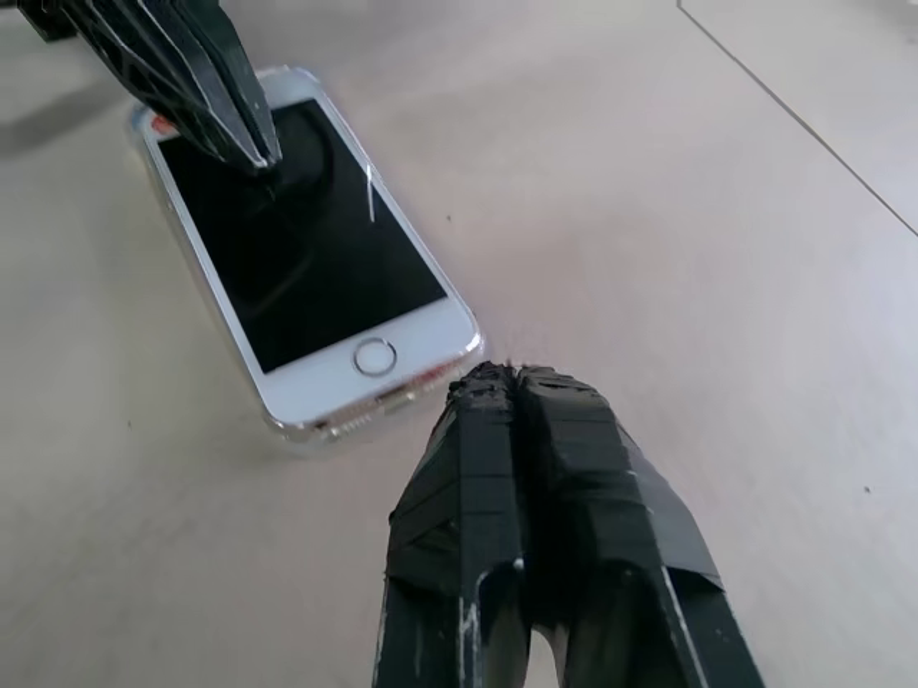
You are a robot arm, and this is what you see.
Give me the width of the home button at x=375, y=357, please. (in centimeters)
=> 1.1 cm
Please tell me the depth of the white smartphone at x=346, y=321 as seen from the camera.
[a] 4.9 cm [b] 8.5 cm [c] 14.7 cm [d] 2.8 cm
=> c
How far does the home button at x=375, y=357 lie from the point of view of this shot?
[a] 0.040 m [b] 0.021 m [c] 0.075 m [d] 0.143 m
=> d
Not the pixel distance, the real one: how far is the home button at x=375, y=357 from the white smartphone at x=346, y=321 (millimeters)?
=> 13 mm
